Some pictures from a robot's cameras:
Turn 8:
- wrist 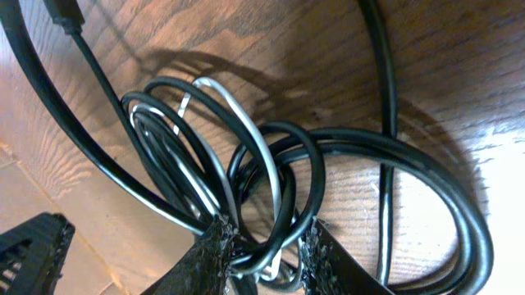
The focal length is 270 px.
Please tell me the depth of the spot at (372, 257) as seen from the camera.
The spot at (372, 257) lies at roughly 0.125 m from the camera.
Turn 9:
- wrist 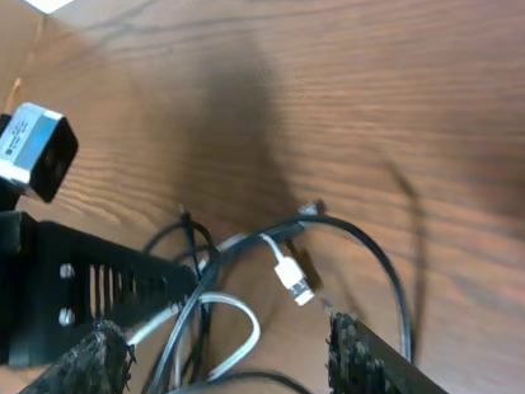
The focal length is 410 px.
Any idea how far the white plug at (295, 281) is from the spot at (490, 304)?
Measured in 3D, the distance from the white plug at (295, 281) to the spot at (490, 304) is 0.100 m.
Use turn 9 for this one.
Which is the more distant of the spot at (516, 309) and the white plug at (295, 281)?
Between the white plug at (295, 281) and the spot at (516, 309), the one that lies farther from the camera is the white plug at (295, 281).
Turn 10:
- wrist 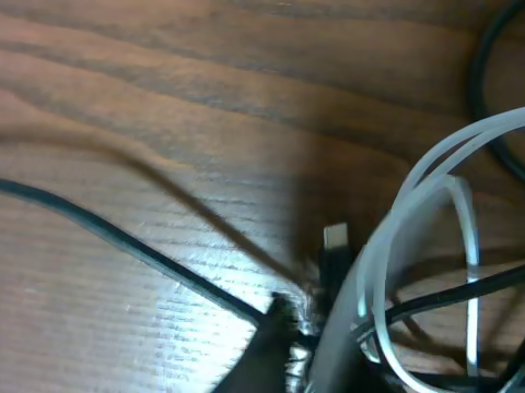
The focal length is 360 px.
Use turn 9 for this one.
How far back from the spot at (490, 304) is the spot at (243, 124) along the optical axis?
From the viewpoint, the spot at (243, 124) is farther than the spot at (490, 304) by approximately 0.133 m.
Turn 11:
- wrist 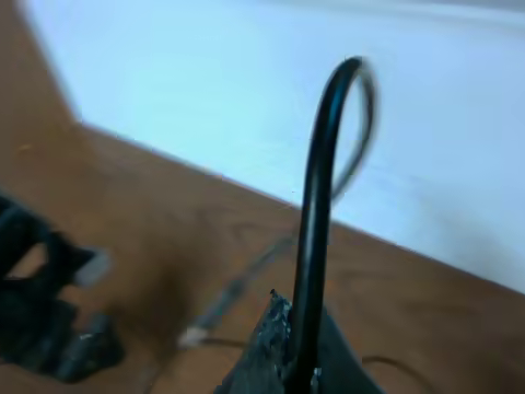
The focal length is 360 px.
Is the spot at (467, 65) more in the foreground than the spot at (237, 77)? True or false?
True
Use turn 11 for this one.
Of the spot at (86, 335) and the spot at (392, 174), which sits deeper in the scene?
Measured from the camera, the farther of the spot at (86, 335) and the spot at (392, 174) is the spot at (392, 174).
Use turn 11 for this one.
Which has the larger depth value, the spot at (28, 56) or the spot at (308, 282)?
Of the spot at (28, 56) and the spot at (308, 282), the one with the larger depth is the spot at (28, 56).
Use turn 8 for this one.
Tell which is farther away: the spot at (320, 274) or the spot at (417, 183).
For the spot at (320, 274) versus the spot at (417, 183), the deeper object is the spot at (417, 183).
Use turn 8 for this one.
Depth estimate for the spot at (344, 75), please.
The depth at the spot at (344, 75) is 0.089 m.
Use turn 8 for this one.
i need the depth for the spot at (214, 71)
The spot at (214, 71) sits 0.121 m from the camera.
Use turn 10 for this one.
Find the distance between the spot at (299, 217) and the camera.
The spot at (299, 217) sits 0.117 m from the camera.
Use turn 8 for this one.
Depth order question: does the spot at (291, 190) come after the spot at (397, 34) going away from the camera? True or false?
True
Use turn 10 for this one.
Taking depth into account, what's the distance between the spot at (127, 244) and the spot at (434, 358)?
The actual distance between the spot at (127, 244) and the spot at (434, 358) is close to 0.113 m.
